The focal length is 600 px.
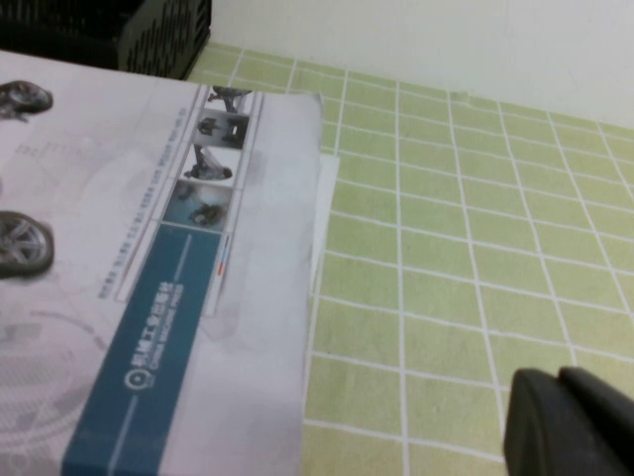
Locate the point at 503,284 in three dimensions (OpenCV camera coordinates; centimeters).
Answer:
(11.0, 2.2, 34.1)

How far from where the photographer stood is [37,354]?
0.469 ft

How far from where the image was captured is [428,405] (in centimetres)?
27.0

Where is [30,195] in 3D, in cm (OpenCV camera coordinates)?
(-8.6, -1.5, 18.6)

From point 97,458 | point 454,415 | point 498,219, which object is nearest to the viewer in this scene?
point 97,458

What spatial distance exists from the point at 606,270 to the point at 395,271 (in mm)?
139

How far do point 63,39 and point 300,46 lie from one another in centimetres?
25.7

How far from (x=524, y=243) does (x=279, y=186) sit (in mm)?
215

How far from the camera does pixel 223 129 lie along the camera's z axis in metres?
0.233

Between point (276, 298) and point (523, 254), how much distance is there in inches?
9.36

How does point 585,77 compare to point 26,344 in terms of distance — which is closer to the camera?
point 26,344

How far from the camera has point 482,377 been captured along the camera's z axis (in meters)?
0.288

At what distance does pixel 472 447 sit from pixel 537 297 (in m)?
0.115

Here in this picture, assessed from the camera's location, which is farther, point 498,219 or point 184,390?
point 498,219

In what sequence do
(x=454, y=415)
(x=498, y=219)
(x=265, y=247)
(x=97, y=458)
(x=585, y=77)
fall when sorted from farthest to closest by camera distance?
(x=585, y=77)
(x=498, y=219)
(x=454, y=415)
(x=265, y=247)
(x=97, y=458)

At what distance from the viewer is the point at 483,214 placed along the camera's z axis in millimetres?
387

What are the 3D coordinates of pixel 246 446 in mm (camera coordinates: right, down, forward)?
(-14, 46, 136)

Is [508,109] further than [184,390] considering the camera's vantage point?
Yes

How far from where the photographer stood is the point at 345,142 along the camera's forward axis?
16.52 inches

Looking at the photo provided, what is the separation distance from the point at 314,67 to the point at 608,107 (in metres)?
0.251

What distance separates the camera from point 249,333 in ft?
0.528

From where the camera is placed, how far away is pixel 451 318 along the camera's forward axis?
31.2cm

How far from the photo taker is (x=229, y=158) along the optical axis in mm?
221
